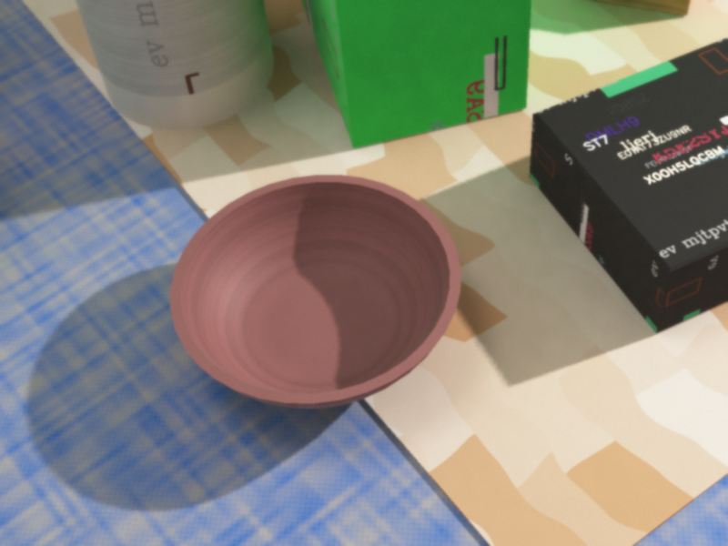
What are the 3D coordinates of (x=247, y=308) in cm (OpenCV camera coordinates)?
(-3.3, 1.0, 32.2)

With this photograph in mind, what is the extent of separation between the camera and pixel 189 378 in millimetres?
316

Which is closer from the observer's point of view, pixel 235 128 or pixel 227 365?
pixel 227 365

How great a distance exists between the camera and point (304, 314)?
320 millimetres

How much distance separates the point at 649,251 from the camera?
29.5 cm

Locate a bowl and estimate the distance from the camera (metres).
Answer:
(316,290), 0.325 metres

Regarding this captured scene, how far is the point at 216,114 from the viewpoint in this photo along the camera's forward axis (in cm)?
37.7

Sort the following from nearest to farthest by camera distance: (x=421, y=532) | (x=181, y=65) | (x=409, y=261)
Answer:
(x=421, y=532) < (x=409, y=261) < (x=181, y=65)

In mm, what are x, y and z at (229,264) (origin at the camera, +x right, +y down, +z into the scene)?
(-39, -2, 323)

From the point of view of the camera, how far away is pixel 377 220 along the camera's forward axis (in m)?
0.326

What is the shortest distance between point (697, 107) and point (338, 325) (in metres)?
0.122

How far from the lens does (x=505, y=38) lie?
0.346m

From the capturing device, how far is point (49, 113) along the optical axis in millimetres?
392

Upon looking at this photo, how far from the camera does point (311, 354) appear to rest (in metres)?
0.311

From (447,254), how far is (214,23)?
0.367 ft

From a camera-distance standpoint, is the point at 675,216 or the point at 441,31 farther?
the point at 441,31

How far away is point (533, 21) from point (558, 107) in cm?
8.2

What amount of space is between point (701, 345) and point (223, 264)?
0.136 metres
